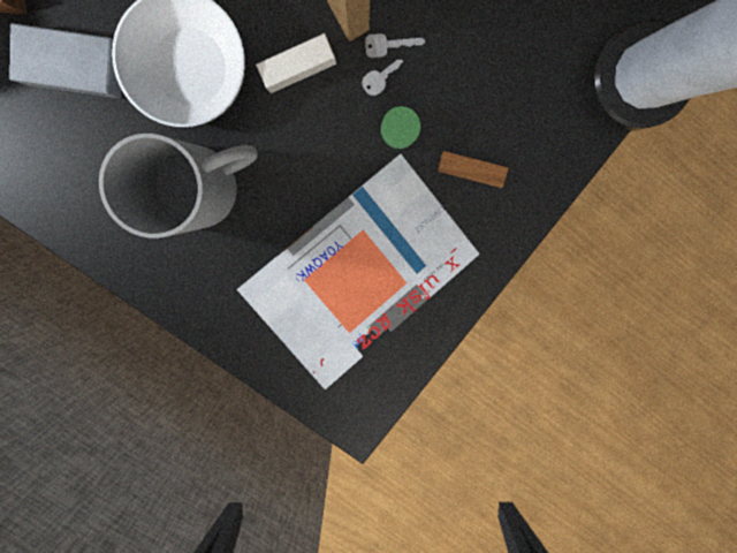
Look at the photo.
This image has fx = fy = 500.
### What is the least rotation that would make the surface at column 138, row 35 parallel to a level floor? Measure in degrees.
47

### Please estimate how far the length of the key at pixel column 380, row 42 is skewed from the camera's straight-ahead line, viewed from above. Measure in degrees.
87

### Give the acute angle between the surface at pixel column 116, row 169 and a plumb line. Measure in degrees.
0

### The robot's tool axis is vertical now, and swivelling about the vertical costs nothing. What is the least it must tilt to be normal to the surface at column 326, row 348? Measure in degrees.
12

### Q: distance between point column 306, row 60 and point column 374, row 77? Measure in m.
0.06

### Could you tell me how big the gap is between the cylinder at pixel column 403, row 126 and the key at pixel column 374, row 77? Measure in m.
0.02

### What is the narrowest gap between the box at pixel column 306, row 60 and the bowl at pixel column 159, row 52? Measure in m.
0.01

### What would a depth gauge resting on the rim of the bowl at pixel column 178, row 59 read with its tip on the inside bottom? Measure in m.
0.03

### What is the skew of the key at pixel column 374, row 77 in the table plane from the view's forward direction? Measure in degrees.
55

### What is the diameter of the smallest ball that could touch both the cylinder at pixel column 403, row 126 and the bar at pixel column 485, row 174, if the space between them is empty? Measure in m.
0.03

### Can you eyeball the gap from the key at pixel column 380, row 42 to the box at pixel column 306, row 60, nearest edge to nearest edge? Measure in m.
0.03

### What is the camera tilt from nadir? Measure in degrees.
10

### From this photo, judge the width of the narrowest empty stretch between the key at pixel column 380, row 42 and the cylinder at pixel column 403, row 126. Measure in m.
0.05

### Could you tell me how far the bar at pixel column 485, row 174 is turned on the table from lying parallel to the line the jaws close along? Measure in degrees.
14

